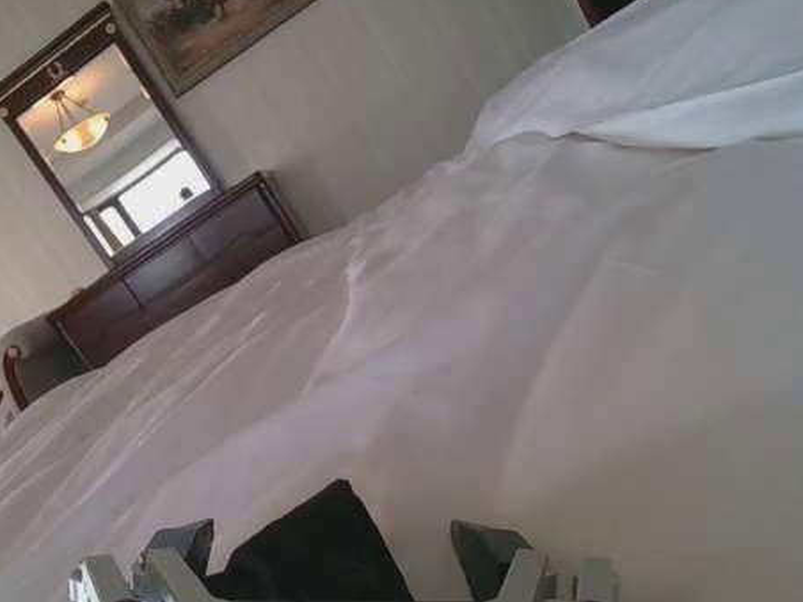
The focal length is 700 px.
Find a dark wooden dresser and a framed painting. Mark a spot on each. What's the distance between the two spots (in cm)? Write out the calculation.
Dark wooden dresser: at (244, 226), depth ≈ 288.7 cm
Framed painting: at (196, 4), depth ≈ 304.4 cm
Gap in the image plane ≈ 104.5 cm
Depth gap = 304.4 - 288.7 = 15.7 cm
Distance = sqrt(gap in the image plane^2 + depth gap^2) = sqrt(104.5^2 + 15.7^2) = 105.7 cm
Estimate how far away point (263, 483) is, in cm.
30.7
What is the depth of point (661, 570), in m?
0.144
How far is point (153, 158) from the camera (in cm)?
322.8
